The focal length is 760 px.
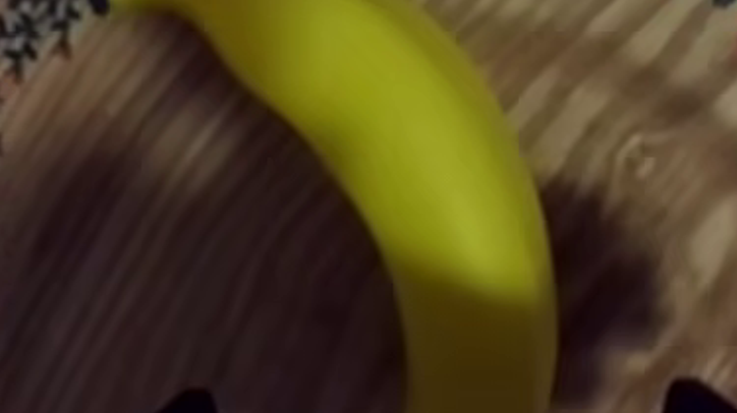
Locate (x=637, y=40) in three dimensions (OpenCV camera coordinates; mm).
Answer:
(70, -43, 186)

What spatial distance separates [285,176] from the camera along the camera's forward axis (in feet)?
0.65

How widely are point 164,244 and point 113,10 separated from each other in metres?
0.07

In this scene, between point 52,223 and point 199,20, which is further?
point 52,223

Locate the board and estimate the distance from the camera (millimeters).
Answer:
[118,235], 206 millimeters

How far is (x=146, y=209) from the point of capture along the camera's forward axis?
0.668ft

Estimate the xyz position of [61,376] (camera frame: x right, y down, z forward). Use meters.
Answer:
(-0.095, 0.053, 0.218)

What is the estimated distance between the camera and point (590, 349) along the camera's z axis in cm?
20.8

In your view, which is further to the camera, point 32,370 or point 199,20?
point 32,370

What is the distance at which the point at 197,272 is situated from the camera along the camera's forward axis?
20.8 cm

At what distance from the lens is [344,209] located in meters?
0.20

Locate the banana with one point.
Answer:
(413,174)

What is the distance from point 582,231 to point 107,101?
5.25 inches

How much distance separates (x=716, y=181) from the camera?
19.5cm

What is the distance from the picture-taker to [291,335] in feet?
0.69

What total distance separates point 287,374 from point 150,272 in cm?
4.8

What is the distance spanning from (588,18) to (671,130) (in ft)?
0.12

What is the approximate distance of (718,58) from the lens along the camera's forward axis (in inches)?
7.33
